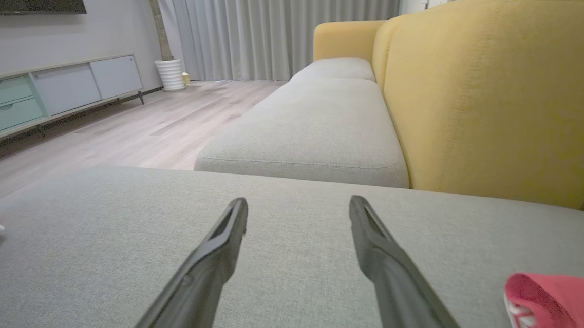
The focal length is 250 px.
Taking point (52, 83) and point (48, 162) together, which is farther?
point (52, 83)

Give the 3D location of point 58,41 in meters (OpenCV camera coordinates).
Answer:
(-2.102, -1.110, 2.278)

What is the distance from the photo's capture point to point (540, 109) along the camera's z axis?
400 millimetres

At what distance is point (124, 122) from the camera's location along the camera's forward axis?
88.01 inches

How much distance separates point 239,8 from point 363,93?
127.02 inches

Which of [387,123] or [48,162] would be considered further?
[48,162]

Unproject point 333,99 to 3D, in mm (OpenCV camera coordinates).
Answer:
(163, -252, 1009)

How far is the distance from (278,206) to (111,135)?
6.881 ft

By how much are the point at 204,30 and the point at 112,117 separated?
6.917 ft

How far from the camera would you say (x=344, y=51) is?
2.693 meters

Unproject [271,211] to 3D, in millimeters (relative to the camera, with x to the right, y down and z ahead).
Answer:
(-30, 69, 361)

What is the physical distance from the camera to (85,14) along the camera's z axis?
2.443 m

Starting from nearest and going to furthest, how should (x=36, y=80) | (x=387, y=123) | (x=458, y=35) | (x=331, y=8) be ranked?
(x=458, y=35)
(x=387, y=123)
(x=36, y=80)
(x=331, y=8)

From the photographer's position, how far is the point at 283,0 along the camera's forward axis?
3445 millimetres

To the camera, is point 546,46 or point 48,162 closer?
point 546,46

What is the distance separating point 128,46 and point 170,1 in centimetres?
116.2

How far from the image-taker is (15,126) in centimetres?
169.7

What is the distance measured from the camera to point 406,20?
1150 millimetres

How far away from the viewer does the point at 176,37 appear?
385.3cm

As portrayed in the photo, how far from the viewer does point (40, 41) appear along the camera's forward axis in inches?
83.82

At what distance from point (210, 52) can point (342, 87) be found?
3.347 metres

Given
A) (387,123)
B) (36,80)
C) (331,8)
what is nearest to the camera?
(387,123)

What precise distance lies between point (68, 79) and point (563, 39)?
110.53 inches
